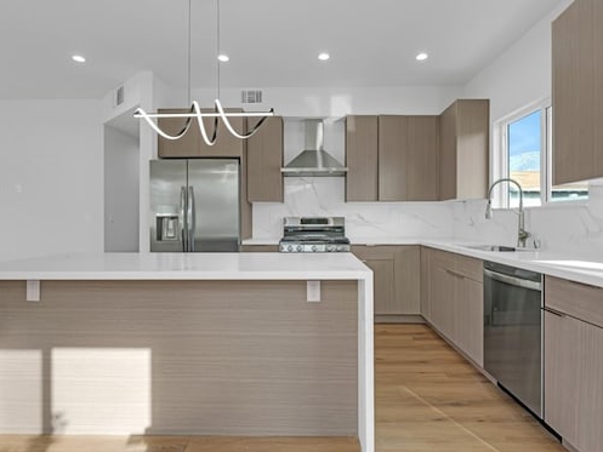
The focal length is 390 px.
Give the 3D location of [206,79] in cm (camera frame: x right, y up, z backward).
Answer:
(-107, 167, -439)

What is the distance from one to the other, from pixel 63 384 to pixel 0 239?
13.9 feet

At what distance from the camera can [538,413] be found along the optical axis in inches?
80.3

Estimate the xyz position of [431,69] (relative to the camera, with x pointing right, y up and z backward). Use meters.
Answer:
(1.39, 1.67, -4.09)

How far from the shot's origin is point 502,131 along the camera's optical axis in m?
3.75

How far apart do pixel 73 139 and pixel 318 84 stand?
131 inches

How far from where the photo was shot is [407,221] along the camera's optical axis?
4.81 m

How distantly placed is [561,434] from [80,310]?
97.9 inches

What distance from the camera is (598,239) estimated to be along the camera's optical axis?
7.65ft

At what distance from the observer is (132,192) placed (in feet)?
19.5

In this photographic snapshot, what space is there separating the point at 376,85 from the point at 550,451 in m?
3.92

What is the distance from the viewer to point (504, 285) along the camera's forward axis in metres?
2.40

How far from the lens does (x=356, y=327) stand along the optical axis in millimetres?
2041

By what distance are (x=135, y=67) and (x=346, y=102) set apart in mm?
2372

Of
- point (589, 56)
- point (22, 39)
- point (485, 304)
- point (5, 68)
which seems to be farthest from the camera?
point (5, 68)

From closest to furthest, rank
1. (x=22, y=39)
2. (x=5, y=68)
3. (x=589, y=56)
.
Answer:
(x=589, y=56) < (x=22, y=39) < (x=5, y=68)

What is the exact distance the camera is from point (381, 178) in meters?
4.48

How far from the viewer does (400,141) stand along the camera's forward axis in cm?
443

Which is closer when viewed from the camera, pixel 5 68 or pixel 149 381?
pixel 149 381

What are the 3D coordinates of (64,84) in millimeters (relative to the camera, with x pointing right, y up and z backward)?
(-2760, 1660, -4555)

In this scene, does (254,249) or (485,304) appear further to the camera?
(254,249)

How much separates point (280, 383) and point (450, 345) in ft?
6.65
